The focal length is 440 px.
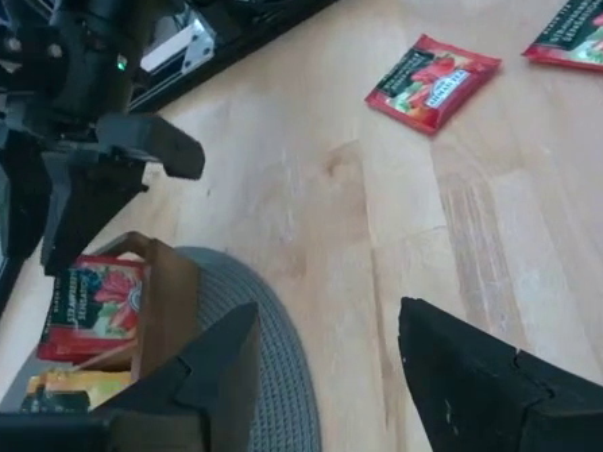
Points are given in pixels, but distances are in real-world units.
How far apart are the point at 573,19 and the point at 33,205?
35.5 cm

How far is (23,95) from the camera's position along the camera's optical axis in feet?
0.778

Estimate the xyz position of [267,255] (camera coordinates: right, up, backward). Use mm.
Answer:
(-25, -22, -317)

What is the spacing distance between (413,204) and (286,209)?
10.0 centimetres

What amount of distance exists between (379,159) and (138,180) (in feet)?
0.525

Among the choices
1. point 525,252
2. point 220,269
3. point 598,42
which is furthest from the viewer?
point 220,269

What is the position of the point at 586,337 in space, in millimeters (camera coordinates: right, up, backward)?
(120, -47, -186)

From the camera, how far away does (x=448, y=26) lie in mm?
336

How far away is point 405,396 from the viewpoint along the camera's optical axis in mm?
214

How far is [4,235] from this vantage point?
0.863 feet

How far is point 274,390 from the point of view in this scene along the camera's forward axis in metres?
0.255

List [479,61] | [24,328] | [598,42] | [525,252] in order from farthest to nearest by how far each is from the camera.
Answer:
[24,328] > [479,61] > [598,42] > [525,252]

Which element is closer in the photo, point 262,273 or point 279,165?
point 262,273

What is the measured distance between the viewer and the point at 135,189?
26.7cm

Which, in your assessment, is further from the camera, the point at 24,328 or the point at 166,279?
the point at 24,328

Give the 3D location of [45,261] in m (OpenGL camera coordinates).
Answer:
(-0.148, -0.020, -0.245)

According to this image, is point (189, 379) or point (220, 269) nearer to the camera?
point (189, 379)

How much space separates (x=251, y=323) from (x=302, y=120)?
1.015 ft

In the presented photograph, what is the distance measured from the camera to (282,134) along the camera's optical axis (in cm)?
38.5

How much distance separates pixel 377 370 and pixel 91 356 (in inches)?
7.37

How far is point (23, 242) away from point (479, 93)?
1.009ft

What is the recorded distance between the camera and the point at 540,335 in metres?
0.196

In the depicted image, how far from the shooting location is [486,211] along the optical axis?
241 millimetres
